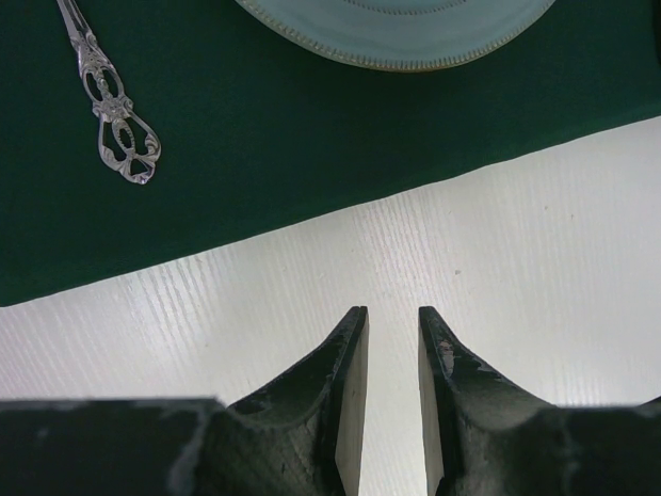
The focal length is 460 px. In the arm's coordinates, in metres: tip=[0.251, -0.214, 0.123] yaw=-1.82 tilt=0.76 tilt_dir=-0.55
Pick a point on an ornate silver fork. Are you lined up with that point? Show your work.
Ornate silver fork: pixel (113, 106)
Going straight down, the gripper lands at: (338, 258)
Gap right in the image: about -0.101 m
Gap up in the image: about 0.076 m
Image right, in the arm's axes = (cos(yaw), sin(yaw)) = (cos(-1.82), sin(-1.82)) = (-0.247, -0.969)
Image up, in the arm's axes = (-sin(yaw), cos(yaw)) = (0.969, -0.247)
Move = gap right * image right + gap up * image up = -0.101 * (-0.247, -0.969) + 0.076 * (0.969, -0.247) = (0.099, 0.079) m
Target = tip + move = (0.251, -0.214) + (0.099, 0.079) = (0.350, -0.135) m
Distance to move = sqrt(0.099^2 + 0.079^2) = 0.127 m
Lined up (within 0.02 m)? 0.127 >= 0.02, so no
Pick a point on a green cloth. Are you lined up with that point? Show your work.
Green cloth: pixel (302, 136)
Going straight down, the gripper lands at: (338, 258)
Gap right in the image: about -0.018 m
Gap up in the image: about 0.064 m
Image right, in the arm's axes = (cos(yaw), sin(yaw)) = (cos(-1.82), sin(-1.82)) = (-0.247, -0.969)
Image up, in the arm's axes = (-sin(yaw), cos(yaw)) = (0.969, -0.247)
Move = gap right * image right + gap up * image up = -0.018 * (-0.247, -0.969) + 0.064 * (0.969, -0.247) = (0.066, 0.002) m
Target = tip + move = (0.251, -0.214) + (0.066, 0.002) = (0.317, -0.212) m
Distance to move = sqrt(0.066^2 + 0.002^2) = 0.066 m
Lined up (within 0.02 m)? 0.066 >= 0.02, so no
